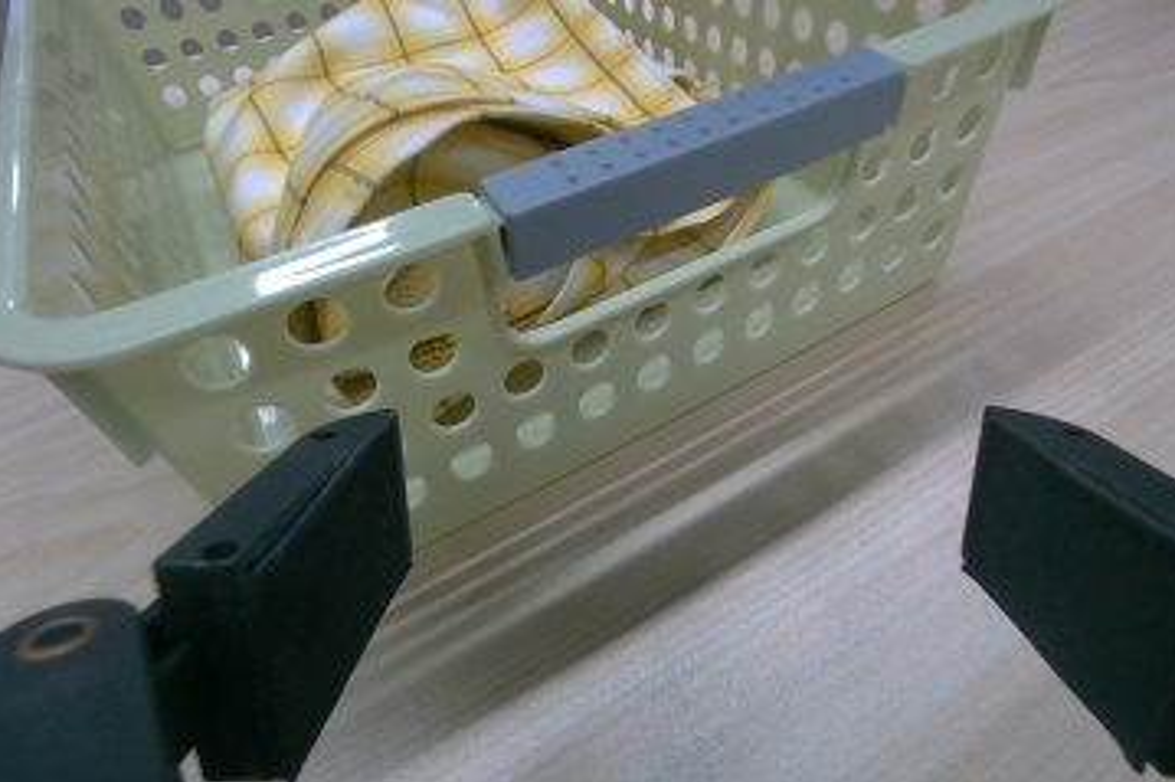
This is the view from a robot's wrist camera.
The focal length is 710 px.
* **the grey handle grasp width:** 0.6 inches
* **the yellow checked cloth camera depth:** 6.9 inches
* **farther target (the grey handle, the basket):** the basket
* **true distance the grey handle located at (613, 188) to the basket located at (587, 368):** 1.9 inches
